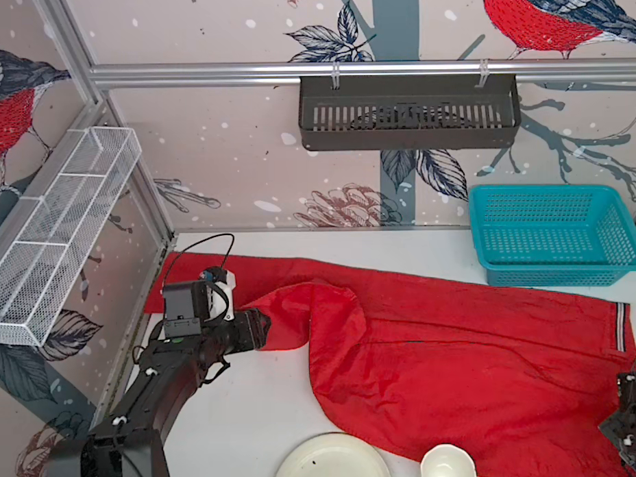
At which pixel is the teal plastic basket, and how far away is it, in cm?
(573, 234), 124.0 cm
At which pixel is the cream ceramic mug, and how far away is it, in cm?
(449, 472), 81.7 cm
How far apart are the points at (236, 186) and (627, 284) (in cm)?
92.9
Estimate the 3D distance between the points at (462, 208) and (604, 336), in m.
0.448
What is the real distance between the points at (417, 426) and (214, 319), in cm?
40.4
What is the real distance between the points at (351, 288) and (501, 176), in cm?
46.9
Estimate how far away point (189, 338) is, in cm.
67.4
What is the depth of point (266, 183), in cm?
120.8
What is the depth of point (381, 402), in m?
0.935
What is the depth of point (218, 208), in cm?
126.0
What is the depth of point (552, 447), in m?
0.861
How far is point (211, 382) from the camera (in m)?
0.743
